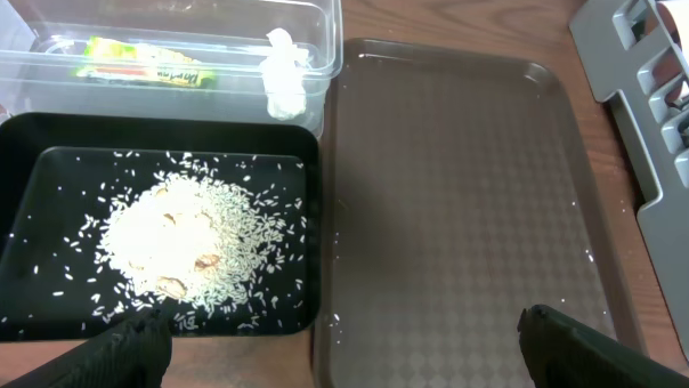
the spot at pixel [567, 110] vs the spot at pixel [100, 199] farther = spot at pixel [567, 110]
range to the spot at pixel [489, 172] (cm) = 41
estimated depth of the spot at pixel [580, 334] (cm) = 7
